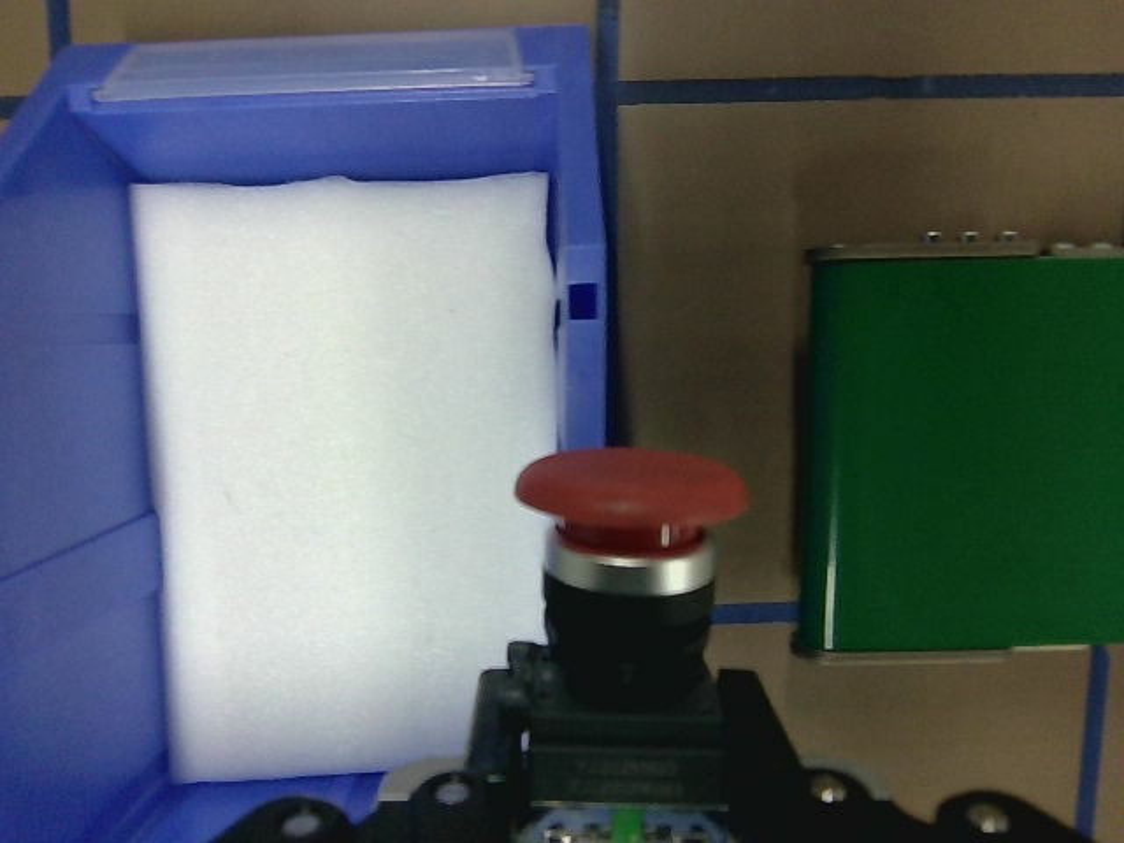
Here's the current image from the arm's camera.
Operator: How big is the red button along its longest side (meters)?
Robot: Approx. 0.039 metres
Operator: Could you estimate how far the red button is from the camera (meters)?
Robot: Approx. 0.133 metres
